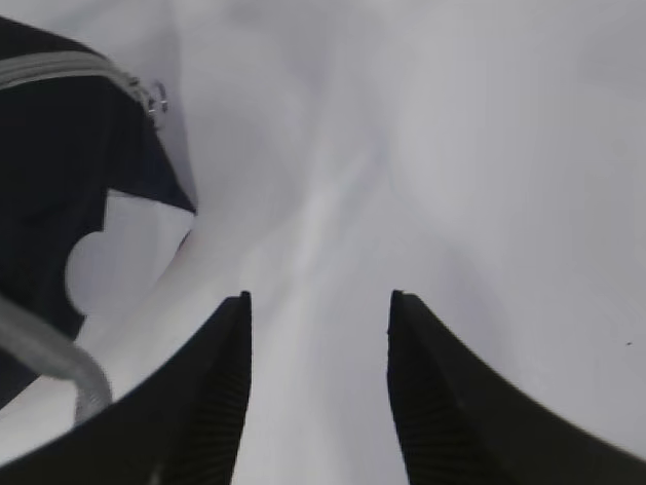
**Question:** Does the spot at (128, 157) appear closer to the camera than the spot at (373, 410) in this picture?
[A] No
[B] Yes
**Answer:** B

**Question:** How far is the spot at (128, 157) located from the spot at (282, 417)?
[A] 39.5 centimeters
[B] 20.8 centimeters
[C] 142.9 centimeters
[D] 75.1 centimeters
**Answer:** B

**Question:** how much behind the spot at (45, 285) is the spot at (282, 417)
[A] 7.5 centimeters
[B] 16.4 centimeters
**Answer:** B

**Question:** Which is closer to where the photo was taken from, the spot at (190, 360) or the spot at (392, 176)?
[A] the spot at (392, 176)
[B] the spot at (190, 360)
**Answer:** B

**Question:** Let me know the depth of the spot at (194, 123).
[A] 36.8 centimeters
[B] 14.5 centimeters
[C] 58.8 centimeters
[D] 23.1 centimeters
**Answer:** A

